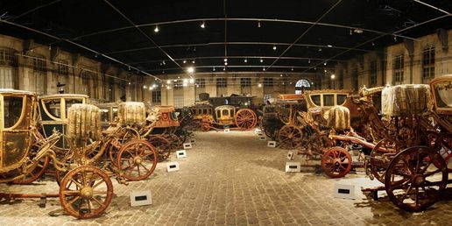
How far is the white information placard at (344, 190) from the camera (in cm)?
509.0
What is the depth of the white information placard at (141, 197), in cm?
491.4
